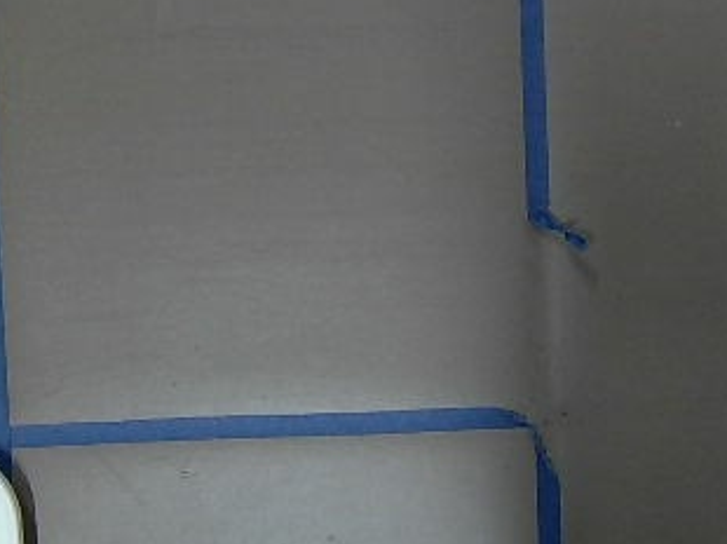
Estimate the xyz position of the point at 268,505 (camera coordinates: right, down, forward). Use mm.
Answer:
(-42, 103, 483)

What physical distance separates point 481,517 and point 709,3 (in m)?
0.244

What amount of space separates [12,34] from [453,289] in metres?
0.220

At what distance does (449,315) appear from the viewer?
47.4 cm

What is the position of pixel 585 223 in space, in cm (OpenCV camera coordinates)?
(9.6, -2.1, 46.6)

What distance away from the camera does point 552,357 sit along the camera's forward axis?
46.8cm

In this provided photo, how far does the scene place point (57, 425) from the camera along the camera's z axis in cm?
49.3

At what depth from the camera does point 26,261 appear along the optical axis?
0.495 metres

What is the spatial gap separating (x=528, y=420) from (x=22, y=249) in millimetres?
234

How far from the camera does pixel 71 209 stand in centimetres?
49.2

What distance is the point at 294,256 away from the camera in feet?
1.579

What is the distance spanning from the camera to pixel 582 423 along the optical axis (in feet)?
1.532

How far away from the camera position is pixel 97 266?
491 millimetres

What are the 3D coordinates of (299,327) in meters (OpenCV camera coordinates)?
(-0.028, 0.024, 0.481)

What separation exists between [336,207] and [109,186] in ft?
0.326

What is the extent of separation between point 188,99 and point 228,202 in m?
0.047

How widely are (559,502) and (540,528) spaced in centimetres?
1.4

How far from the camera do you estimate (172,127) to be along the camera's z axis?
0.487 meters
